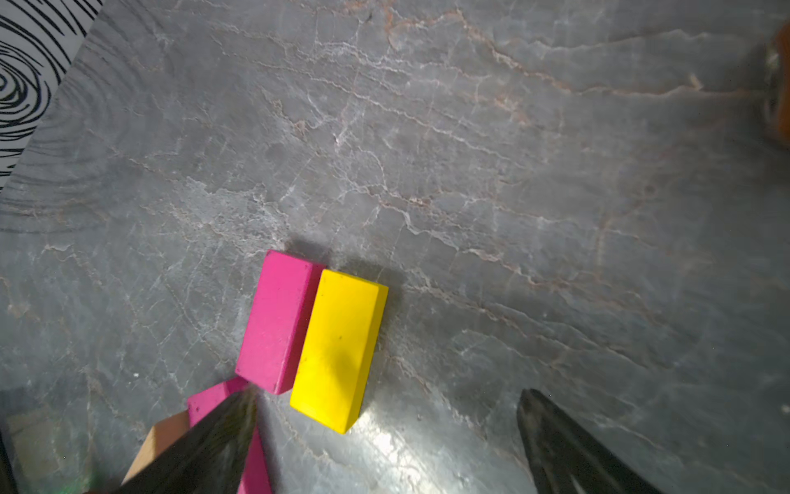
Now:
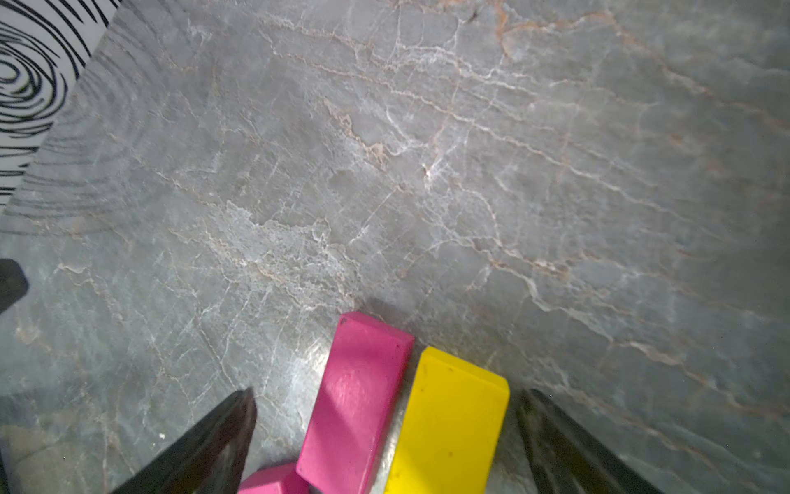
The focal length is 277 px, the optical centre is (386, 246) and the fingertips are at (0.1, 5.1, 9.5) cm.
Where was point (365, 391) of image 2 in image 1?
[284, 303]
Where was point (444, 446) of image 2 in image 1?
[336, 333]
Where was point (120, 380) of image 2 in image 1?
[100, 335]
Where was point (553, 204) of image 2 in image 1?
[421, 155]
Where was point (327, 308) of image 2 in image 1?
[264, 252]
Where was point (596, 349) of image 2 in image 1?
[448, 257]
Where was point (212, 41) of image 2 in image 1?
[174, 46]
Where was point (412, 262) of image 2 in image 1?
[326, 209]
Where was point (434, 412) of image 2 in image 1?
[330, 309]
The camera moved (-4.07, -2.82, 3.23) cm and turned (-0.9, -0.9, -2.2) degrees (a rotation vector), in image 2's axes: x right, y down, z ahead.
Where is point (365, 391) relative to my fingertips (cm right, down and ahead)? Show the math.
Match in image 1: (284, 303)
Lens distortion: small
With the camera's turn undone = (284, 303) rotated by (0.9, 0.9, 2.2) degrees = (287, 294)
Parallax in y = 294 − 391 = -97 px
Pixels from centre = 294 − 246 = 48 px
Depth = (focal length × move down − pixels from centre × move ahead) / parallax = (277 × (-2.82) − 48 × 3.23) / (-97) = (-781.14 − 155.04) / (-97) = -936.18 / (-97) = 9.7 cm
Right of the camera ≈ -0.7 cm
Down from the camera ≈ 4.7 cm
From the fingertips = (right, down, depth) − fingertips = (-0.7, 4.7, 9.7) − (0.1, 5.1, 9.5) = (-0.8, -0.4, 0.2) cm
Would the fingertips close on that exact spot? yes
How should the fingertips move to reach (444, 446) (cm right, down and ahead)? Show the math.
Match in image 1: (336, 333)
Lens distortion: small
With the camera's turn undone = (336, 333) rotated by (0.9, 0.9, 2.2) degrees = (338, 326)
Parallax in y = 326 − 446 = -120 px
Pixels from centre = 326 − 246 = 80 px
Depth = (focal length × move down − pixels from centre × move ahead) / parallax = (277 × (-2.82) − 80 × 3.23) / (-120) = (-781.14 − 258.4) / (-120) = -1039.54 / (-120) = 8.7 cm
Right of the camera ≈ 1.8 cm
Down from the camera ≈ 5.9 cm
From the fingertips = (right, down, depth) − fingertips = (1.8, 5.9, 8.7) − (0.1, 5.1, 9.5) = (1.7, 0.8, -0.8) cm
Would the fingertips close on that exact spot? yes
